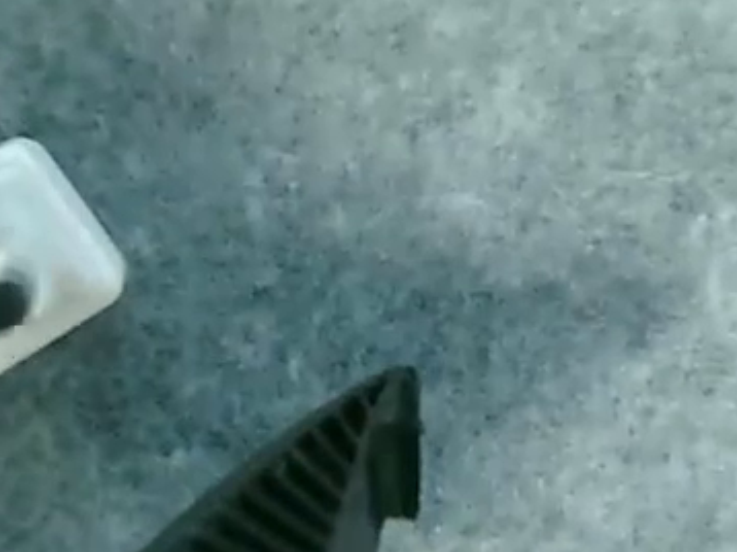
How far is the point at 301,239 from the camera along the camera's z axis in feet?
0.541

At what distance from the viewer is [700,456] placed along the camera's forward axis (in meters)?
0.150

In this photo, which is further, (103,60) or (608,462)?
(103,60)

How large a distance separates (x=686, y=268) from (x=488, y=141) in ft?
0.136

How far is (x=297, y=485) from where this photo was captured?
4.20 inches

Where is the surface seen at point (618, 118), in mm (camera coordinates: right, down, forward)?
(45, -28, 161)

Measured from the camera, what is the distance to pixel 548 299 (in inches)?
6.21

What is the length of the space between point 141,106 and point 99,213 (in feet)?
0.067

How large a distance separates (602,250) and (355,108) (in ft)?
0.167

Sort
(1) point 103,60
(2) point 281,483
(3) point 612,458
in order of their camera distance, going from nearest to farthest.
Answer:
1. (2) point 281,483
2. (3) point 612,458
3. (1) point 103,60

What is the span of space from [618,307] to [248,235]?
0.215 ft

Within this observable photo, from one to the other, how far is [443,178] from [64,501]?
3.24 inches

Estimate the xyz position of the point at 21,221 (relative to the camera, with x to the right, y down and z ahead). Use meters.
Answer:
(-0.056, -0.009, 0.163)

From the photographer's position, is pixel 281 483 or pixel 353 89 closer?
pixel 281 483

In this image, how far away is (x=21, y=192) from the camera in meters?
0.163

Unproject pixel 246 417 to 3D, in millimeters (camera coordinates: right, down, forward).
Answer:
(-20, 23, 161)

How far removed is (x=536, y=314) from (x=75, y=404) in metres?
0.079

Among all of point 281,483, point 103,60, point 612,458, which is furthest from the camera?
point 103,60

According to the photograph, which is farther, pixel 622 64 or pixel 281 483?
pixel 622 64

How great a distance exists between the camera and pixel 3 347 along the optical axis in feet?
0.544

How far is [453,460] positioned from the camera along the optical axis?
0.511 ft

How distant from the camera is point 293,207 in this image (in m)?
0.166

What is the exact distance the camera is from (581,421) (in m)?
0.154
